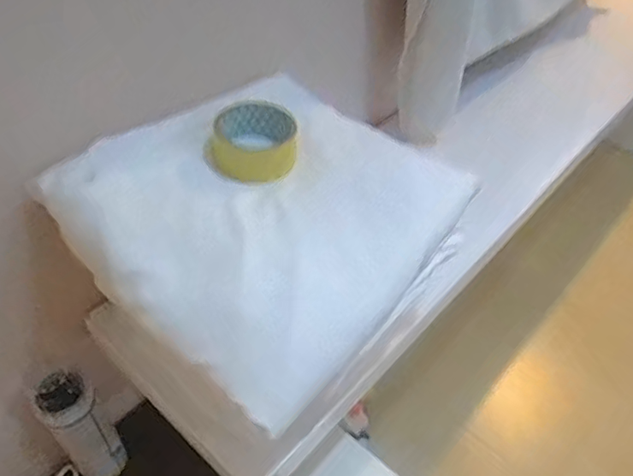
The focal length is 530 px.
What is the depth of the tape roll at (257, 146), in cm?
56.8
